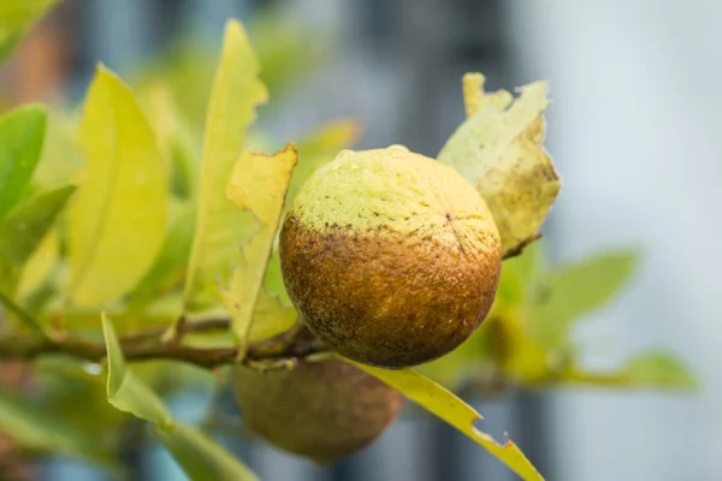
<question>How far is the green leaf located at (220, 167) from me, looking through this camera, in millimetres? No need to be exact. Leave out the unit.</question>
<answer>342</answer>
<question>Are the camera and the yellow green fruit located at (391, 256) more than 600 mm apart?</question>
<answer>no</answer>
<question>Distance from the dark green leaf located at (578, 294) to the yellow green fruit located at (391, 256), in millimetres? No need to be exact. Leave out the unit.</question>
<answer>209</answer>
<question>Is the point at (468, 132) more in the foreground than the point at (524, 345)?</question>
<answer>yes</answer>
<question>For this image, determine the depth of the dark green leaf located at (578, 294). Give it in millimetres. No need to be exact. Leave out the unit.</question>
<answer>482</answer>
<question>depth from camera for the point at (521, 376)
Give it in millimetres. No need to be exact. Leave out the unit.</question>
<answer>485</answer>
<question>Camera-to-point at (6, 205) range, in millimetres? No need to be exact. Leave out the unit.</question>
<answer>330</answer>
